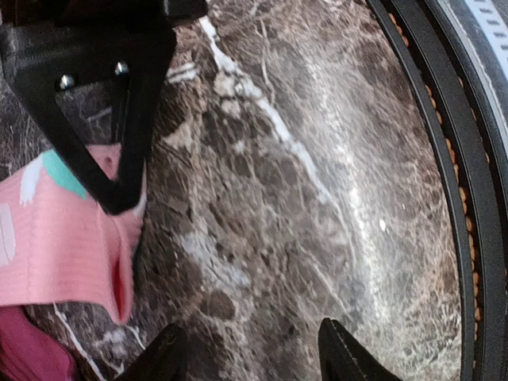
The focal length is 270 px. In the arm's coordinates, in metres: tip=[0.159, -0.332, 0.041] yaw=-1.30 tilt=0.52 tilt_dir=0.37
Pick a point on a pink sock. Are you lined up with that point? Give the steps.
Pink sock: at (66, 252)
Spot straight below the gripper: (257, 310)
Offset right in the picture ~ -0.093 m
Offset up in the picture ~ 0.027 m
Picture right, in the arm's axes = (cos(yaw), sin(yaw)) = (cos(-1.30), sin(-1.30)) = (0.267, -0.964)
Picture up, in the arm's axes = (-sin(yaw), cos(yaw)) = (0.964, 0.267)
Move = offset right * picture right + offset up * picture up = -0.093 * (0.267, -0.964) + 0.027 * (0.964, 0.267) = (0.001, 0.097) m
Target = tip + move = (0.159, -0.332) + (0.001, 0.097) = (0.160, -0.235) m
Distance to move = sqrt(0.001**2 + 0.097**2) = 0.097 m
Lined up (within 0.02 m)? 0.097 >= 0.02, so no
